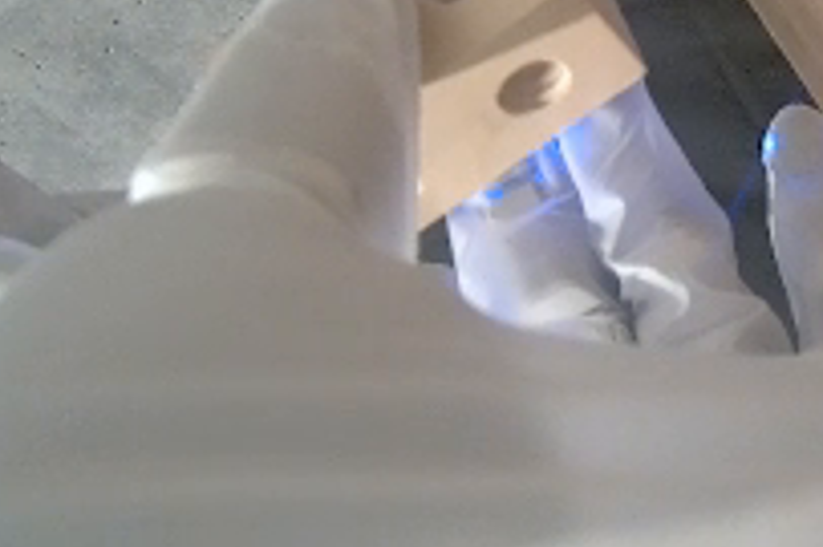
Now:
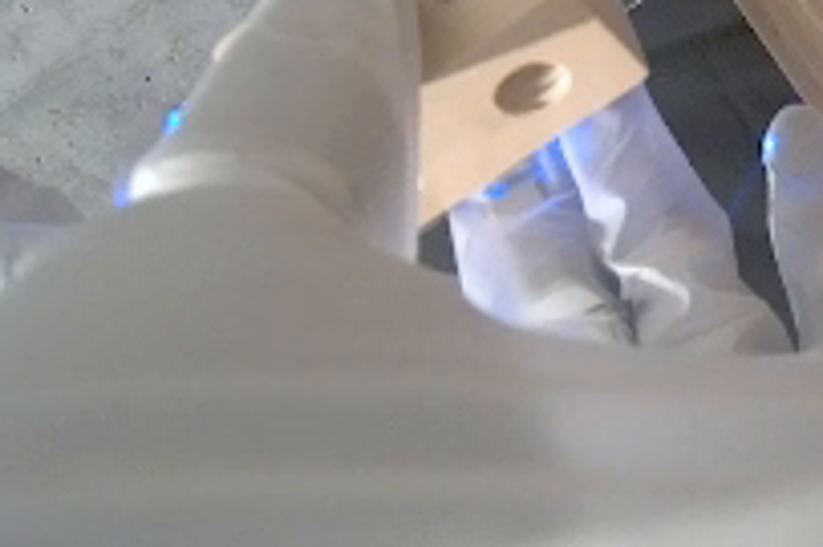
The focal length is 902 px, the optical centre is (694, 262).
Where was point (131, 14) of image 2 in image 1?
out of view
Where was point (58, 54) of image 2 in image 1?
out of view
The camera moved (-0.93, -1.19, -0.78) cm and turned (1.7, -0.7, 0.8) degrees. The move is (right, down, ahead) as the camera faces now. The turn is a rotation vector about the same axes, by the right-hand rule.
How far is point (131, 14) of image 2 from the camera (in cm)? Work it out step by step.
Match in image 1: out of view, so can't triangulate
Estimated depth ≈ 78.1 cm
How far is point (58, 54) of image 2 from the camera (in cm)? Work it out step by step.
Match in image 1: out of view, so can't triangulate
Estimated depth ≈ 78.2 cm
